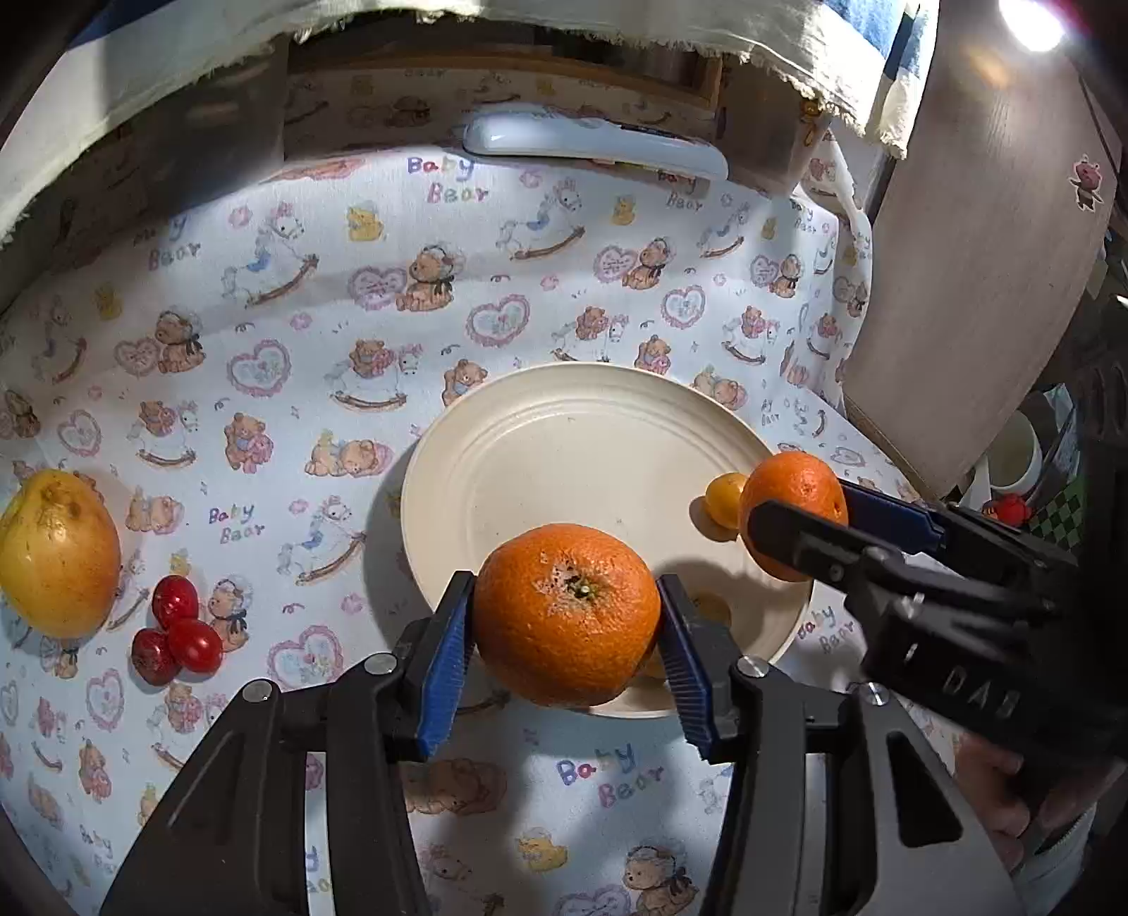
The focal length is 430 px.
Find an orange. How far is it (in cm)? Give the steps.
Pixel: (565, 602)
Endpoints: (474, 592), (654, 638)
Size in pixels = sqrt((654 - 474)**2 + (638 - 592)**2) = 186 px
Actual size ~ 4.4 cm
Depth = focal length * actual size / size in pixels = 430 * 4.4 / 186 = 10.2 cm
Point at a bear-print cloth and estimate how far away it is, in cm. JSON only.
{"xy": [280, 523], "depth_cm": 18.3}
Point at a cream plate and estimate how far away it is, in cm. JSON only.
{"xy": [617, 449], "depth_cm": 23.7}
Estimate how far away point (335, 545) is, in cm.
18.2
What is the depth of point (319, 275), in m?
0.157
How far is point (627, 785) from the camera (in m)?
0.131
